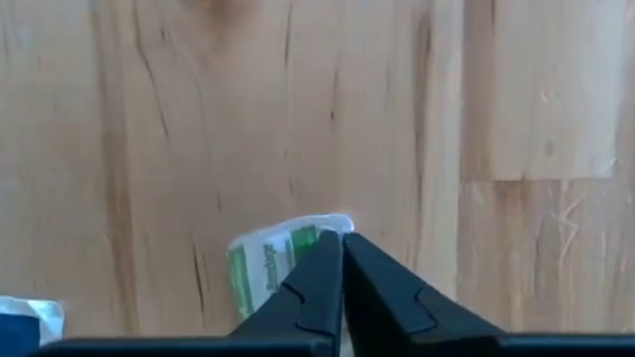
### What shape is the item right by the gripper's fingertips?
Roughly rectangular, with rounded corners.

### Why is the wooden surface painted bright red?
It isn't; it's light natural wood.

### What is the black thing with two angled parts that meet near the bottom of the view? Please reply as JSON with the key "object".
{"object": "robot gripper"}

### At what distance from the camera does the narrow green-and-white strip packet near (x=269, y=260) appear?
around 4.4 inches

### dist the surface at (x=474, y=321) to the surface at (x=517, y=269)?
around 2.5 inches

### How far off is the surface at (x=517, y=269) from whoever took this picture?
around 4.6 inches

